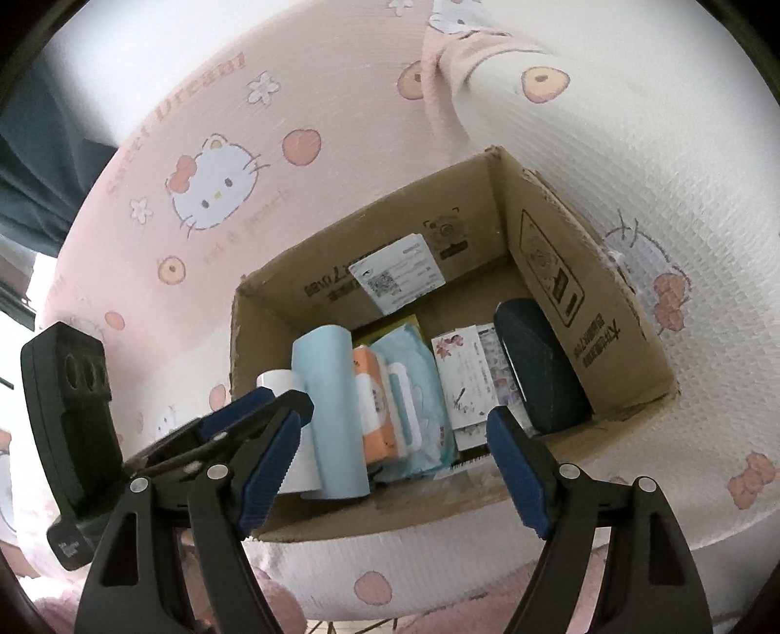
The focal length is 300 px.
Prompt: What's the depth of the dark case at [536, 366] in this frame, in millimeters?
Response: 272 mm

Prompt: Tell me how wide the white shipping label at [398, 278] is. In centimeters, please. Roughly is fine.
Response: 8 cm

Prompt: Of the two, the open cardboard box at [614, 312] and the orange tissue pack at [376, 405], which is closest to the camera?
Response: the open cardboard box

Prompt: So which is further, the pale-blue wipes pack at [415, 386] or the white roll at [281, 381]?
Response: the pale-blue wipes pack

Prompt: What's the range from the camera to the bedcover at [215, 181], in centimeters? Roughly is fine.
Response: 40 cm

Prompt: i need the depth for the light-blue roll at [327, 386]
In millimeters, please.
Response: 250 mm

